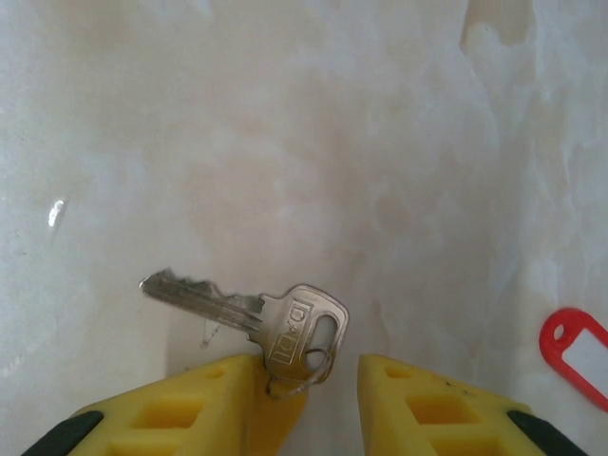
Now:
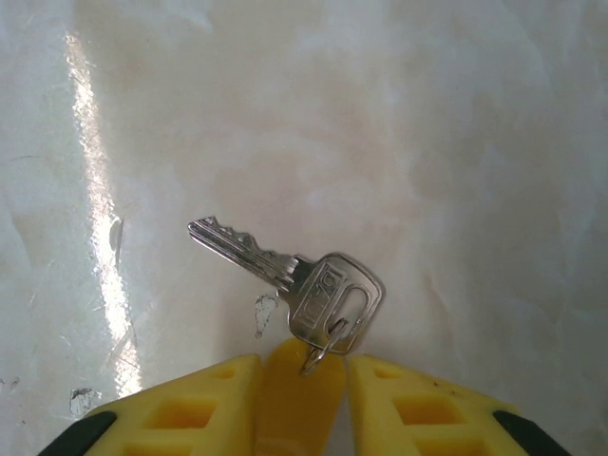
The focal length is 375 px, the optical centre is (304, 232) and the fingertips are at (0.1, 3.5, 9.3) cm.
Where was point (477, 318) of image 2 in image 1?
[414, 348]
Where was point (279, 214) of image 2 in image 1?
[249, 222]
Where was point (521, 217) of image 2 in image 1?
[461, 261]
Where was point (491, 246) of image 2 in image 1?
[434, 284]
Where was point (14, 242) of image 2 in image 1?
out of view
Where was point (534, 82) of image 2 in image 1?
[488, 144]
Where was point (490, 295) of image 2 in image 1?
[427, 328]
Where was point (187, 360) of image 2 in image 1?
[119, 366]
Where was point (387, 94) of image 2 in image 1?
[369, 126]
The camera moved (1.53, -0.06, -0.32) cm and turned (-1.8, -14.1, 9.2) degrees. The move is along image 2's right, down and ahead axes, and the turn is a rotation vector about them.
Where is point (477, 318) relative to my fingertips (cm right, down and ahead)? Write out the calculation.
Match in image 1: (414, 348)
Lens distortion: small
With the camera's turn undone = (414, 348) rotated by (1.8, 14.1, -9.2) degrees = (542, 319)
Disparity in x = 542 - 477 = 65 px
Pixels from centre = 542 - 304 = 238 px
Depth = (focal length × move right - pixels from centre × move ahead) / disparity = (375 × 1.53 - 238 × (-0.32)) / 65 = (573.75 - (-76.16)) / 65 = 649.91 / 65 = 10.0 cm
Right of the camera = (x - centre x) × depth / focal length = (477 - 304) × 10.0 / 375 = 4.6 cm
Down from the camera = (y - centre y) × depth / focal length = (318 - 232) × 10.0 / 375 = 2.3 cm
Offset = (right, down, depth) - fingertips = (4.6, 2.3, 10.0) - (0.1, 3.5, 9.3) = (4.5, -1.2, 0.7) cm
Between the fingers? maybe
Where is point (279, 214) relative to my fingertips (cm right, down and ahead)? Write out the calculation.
Match in image 1: (249, 222)
Lens distortion: small
With the camera's turn undone = (249, 222) rotated by (1.8, 14.1, -9.2) degrees = (340, 212)
Disparity in x = 340 - 279 = 61 px
Pixels from centre = 340 - 304 = 36 px
Depth = (focal length × move right - pixels from centre × move ahead) / disparity = (375 × 1.53 - 36 × (-0.32)) / 61 = (573.75 - (-11.52)) / 61 = 585.27 / 61 = 9.6 cm
Right of the camera = (x - centre x) × depth / focal length = (279 - 304) × 9.6 / 375 = -0.6 cm
Down from the camera = (y - centre y) × depth / focal length = (214 - 232) × 9.6 / 375 = -0.5 cm
Offset = (right, down, depth) - fingertips = (-0.6, -0.5, 9.6) - (0.1, 3.5, 9.3) = (-0.7, -4.0, 0.3) cm
Between the fingers? no
